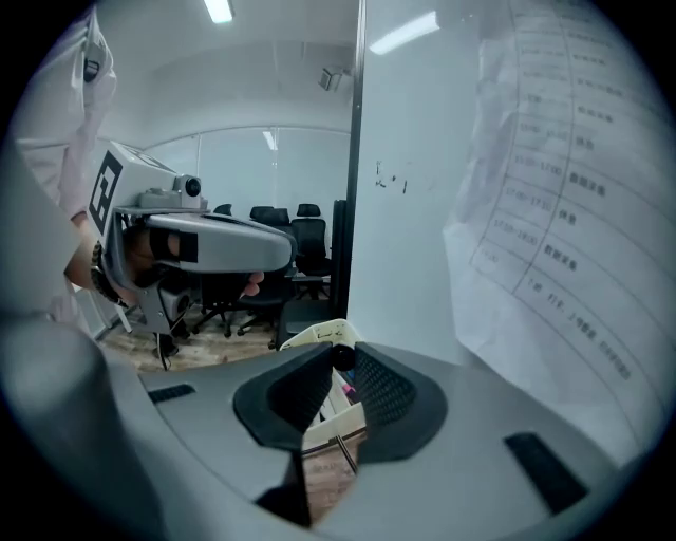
Q: What's the as-the-crow-flies distance from the point at column 267, row 215 to the point at column 302, row 154?
A. 1.91 meters
B. 0.76 meters
C. 1.20 meters
D. 0.48 meters
A: C
Q: how far away is the point at column 267, row 215 from the camera in this shot
A. 1.50 meters
B. 0.82 meters
A: A
Q: How far into the scene is the point at column 349, row 140, counting from the camera?
A. 1.22 meters
B. 2.03 meters
C. 0.74 meters
A: B
Q: Any idea how far the point at column 364, row 204 is from the point at column 268, row 155?
A. 1.39 meters
B. 2.54 meters
A: B
Q: What's the length of the vector from the point at column 387, row 154 to the point at column 399, row 328?
A. 0.10 meters
B. 0.25 meters
C. 0.16 meters
A: C
Q: the camera and the point at column 302, row 154 more than 1 meter apart?
A. No
B. Yes
A: B
